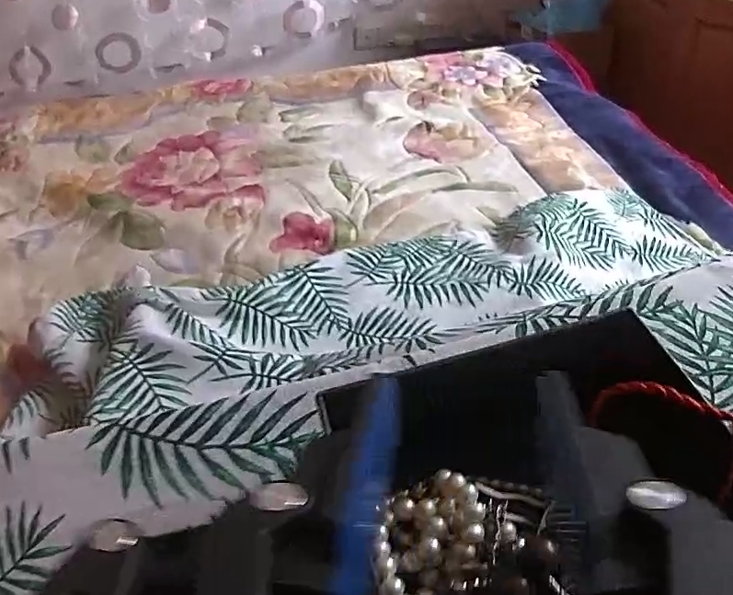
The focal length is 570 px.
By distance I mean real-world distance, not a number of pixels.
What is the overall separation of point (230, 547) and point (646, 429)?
0.577 ft

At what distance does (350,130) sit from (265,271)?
42.1 centimetres

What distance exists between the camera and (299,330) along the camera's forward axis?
62.7cm

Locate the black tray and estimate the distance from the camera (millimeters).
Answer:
(468, 385), 198 millimeters

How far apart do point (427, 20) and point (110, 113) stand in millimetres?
1236

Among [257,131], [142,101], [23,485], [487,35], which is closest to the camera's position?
[23,485]

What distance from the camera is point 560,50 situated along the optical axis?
1.287 metres

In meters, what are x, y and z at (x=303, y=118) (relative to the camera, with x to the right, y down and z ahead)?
(-0.130, -0.348, 1.075)

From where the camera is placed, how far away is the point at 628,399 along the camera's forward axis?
199 mm

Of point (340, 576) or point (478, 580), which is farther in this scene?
point (478, 580)

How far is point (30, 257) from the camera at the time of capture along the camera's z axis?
751 mm

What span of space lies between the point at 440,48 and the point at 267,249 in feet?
4.740

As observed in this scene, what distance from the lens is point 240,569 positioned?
0.224 feet

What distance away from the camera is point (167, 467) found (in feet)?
0.760

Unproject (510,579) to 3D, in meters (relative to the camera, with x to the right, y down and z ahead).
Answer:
(0.042, 0.091, 0.161)

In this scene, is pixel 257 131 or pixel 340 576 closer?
pixel 340 576

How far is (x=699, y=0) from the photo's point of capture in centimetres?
121.2

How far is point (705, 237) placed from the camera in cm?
73.8
